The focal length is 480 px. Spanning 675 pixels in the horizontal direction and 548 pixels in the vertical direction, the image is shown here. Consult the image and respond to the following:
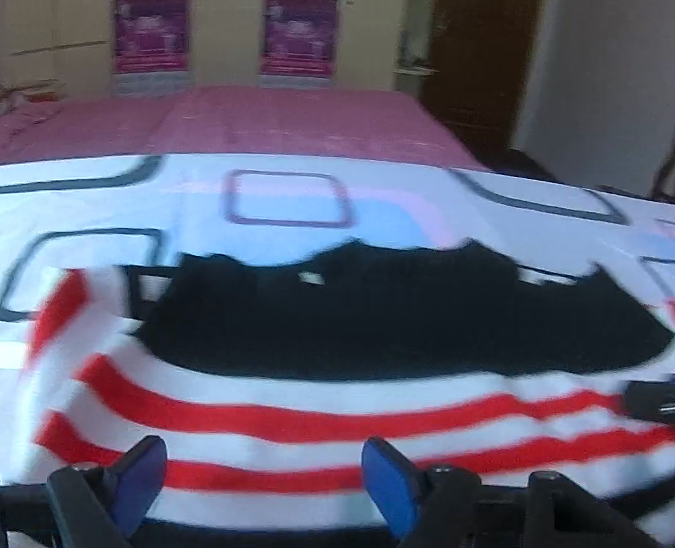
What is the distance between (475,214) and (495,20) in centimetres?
296.4

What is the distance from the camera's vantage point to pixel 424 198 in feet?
1.449

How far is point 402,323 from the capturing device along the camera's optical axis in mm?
265

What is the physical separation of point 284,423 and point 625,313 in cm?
27.1

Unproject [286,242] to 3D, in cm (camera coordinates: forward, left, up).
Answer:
(33.6, 3.6, 2.2)

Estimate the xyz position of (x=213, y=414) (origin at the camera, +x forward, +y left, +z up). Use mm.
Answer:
(186, 50, -58)

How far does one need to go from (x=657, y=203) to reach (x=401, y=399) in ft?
2.227

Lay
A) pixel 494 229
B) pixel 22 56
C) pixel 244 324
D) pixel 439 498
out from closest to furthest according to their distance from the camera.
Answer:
pixel 439 498 < pixel 244 324 < pixel 494 229 < pixel 22 56

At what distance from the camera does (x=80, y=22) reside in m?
1.824

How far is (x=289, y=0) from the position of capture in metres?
2.055

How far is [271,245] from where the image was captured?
0.331 metres

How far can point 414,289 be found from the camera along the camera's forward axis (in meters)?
0.297

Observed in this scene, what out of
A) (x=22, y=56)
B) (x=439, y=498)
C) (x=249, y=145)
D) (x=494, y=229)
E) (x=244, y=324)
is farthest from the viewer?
(x=22, y=56)

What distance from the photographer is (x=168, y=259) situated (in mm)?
298

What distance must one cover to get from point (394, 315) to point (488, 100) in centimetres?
320.2

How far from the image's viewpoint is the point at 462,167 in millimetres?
1251

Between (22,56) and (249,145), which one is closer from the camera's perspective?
(249,145)

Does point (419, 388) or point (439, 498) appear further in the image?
point (419, 388)

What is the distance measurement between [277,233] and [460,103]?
3012 millimetres

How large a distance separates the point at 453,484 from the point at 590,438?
0.153 meters

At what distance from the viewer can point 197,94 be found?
158.5 centimetres

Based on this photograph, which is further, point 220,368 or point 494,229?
point 494,229

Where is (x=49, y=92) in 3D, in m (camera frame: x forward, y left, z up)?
(1.890, 1.335, 0.926)
